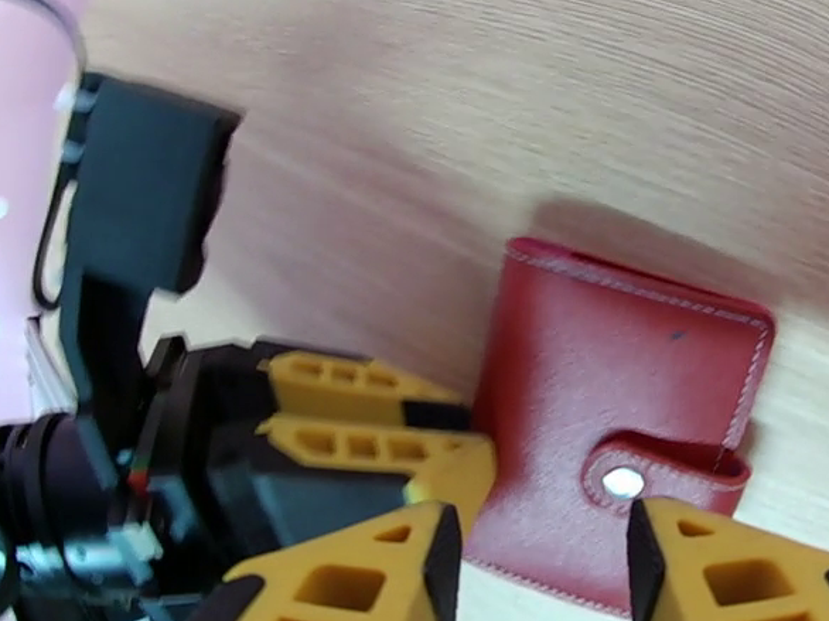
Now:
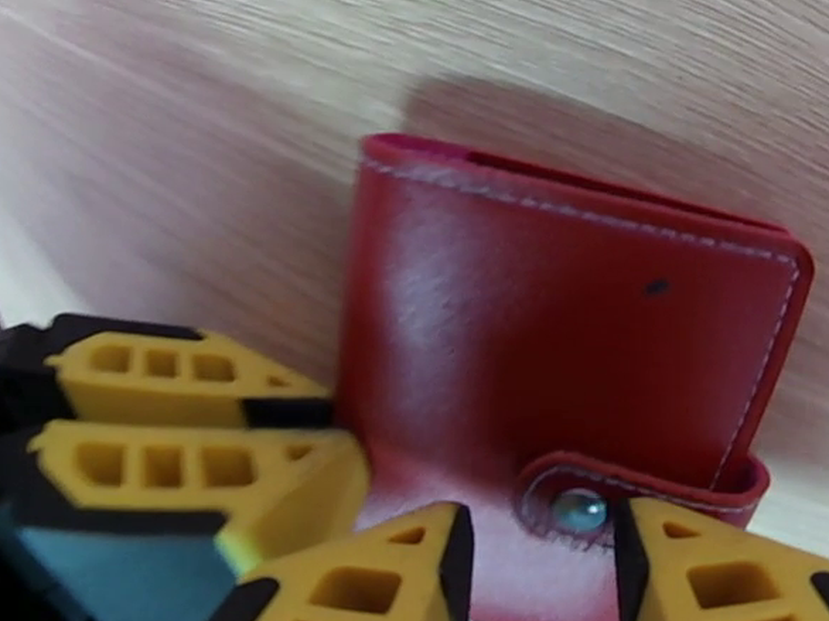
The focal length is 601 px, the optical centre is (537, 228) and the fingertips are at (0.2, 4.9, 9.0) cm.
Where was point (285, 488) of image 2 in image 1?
[447, 464]
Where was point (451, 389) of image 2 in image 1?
[551, 402]
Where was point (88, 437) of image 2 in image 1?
[304, 427]
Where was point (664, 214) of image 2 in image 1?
[683, 292]
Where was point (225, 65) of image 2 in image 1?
[419, 190]
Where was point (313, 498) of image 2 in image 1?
[465, 472]
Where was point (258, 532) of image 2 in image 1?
[432, 487]
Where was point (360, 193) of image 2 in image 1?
[504, 275]
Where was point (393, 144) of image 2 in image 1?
[529, 245]
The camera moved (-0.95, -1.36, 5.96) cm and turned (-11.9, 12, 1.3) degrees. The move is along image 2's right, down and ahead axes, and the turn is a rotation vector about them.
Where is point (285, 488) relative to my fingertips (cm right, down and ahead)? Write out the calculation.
In image 1: (447, 464)
Lens distortion: too large to triangulate
Estimated depth ≈ 8.3 cm
Right of the camera ≈ -4.1 cm
Down from the camera ≈ 4.2 cm
From the fingertips = (right, down, depth) − fingertips = (-4.1, 4.2, 8.3) − (0.2, 4.9, 9.0) = (-4.3, -0.7, -0.7) cm
Is that point where the fingertips would close? maybe
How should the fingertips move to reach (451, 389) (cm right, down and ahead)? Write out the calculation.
In image 1: (551, 402)
Lens distortion: small
With the camera's turn undone = (551, 402) rotated by (11.9, -12, -1.3) degrees = (428, 275)
Disparity in y = 275 − 389 = -114 px
Pixels from centre = 275 − 228 = 47 px
Depth = (focal length × move down − pixels from centre × move ahead) / disparity = (601 × (-1.36) − 47 × 5.96) / (-114) = (-817.36 − 280.12) / (-114) = -1097.48 / (-114) = 9.6 cm
Right of the camera = (x − centre x) × depth / focal length = (451 − 537) × 9.6 / 601 = -1.4 cm
Down from the camera = (y − centre y) × depth / focal length = (389 − 228) × 9.6 / 601 = 2.6 cm
From the fingertips = (right, down, depth) − fingertips = (-1.4, 2.6, 9.6) − (0.2, 4.9, 9.0) = (-1.6, -2.3, 0.6) cm
Is that point where the fingertips would close? no
